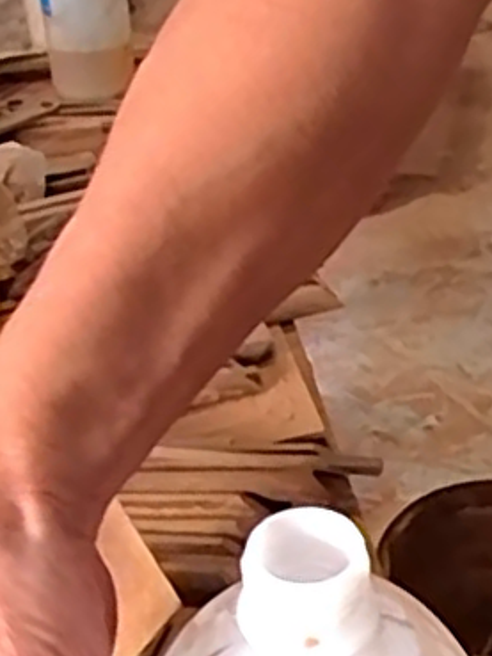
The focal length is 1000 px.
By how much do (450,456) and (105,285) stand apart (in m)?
1.45

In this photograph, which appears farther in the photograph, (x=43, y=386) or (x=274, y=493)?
(x=274, y=493)

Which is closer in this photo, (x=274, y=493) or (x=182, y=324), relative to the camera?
(x=182, y=324)

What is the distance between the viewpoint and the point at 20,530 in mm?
237

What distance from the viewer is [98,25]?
1064mm

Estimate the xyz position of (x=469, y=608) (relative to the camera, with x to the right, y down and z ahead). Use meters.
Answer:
(0.248, 0.309, 1.134)

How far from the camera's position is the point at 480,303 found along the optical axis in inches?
82.99

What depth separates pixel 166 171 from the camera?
0.913 feet

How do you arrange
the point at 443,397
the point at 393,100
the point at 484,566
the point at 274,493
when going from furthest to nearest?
the point at 443,397, the point at 484,566, the point at 274,493, the point at 393,100

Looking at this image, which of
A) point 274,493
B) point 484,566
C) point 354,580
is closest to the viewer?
point 354,580

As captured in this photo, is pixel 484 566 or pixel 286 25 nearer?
pixel 286 25

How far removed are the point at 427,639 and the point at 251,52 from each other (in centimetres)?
16.6

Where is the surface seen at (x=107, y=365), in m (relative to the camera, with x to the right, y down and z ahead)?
(-0.037, 0.010, 0.265)

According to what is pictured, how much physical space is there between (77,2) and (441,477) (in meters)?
0.96

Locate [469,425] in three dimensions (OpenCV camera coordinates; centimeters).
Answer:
(38.0, 16.4, 170.7)

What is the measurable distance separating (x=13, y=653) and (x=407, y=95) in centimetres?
20.6

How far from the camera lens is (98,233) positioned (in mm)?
273

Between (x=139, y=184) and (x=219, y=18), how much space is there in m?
0.06

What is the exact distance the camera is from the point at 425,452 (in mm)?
1651

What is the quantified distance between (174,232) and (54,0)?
33.69 inches

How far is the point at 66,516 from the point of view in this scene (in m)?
0.25

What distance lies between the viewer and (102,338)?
264mm

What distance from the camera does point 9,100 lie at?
3.899ft
